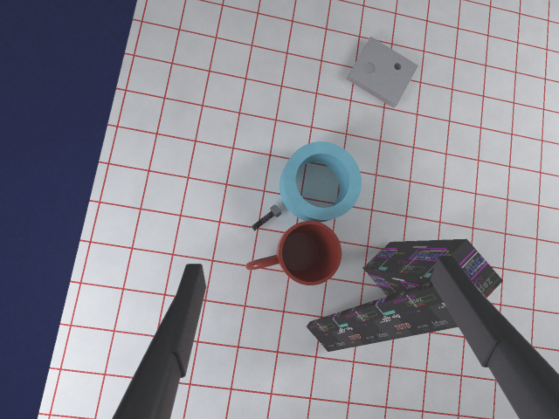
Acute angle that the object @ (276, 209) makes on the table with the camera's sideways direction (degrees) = 38
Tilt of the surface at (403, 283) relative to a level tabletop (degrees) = 90
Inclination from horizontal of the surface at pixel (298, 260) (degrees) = 0
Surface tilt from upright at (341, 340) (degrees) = 33
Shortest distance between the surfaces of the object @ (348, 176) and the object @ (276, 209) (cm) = 1.2
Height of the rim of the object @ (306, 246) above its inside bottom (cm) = 7.8
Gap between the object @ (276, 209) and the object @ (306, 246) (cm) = 2.6
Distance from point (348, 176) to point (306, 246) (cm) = 11.9
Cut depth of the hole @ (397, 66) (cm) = 1.0
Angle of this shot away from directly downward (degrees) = 9
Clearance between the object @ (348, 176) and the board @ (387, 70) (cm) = 12.4
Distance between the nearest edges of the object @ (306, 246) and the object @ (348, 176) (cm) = 0.8
